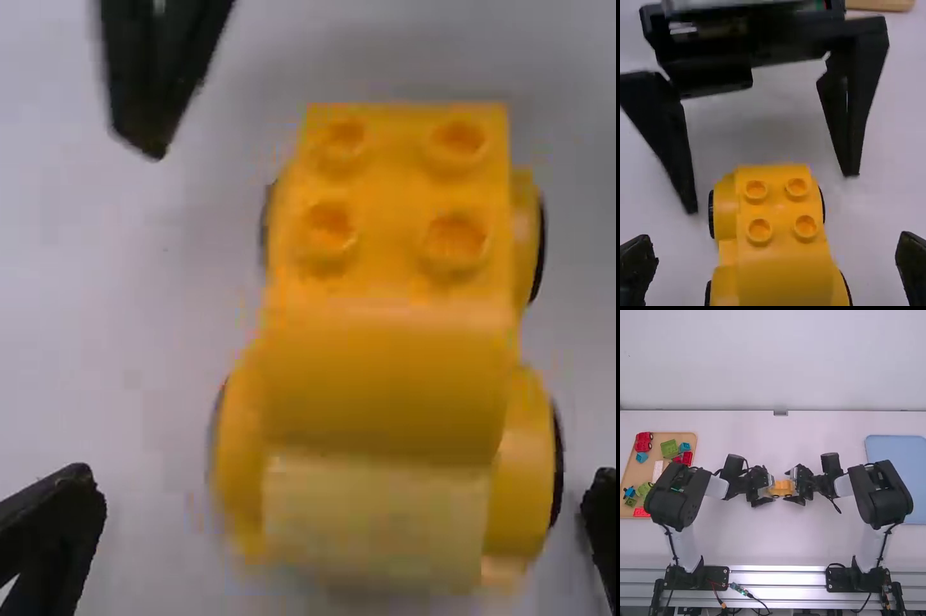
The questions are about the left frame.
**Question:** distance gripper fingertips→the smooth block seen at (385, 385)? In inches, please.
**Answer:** 1.5 inches

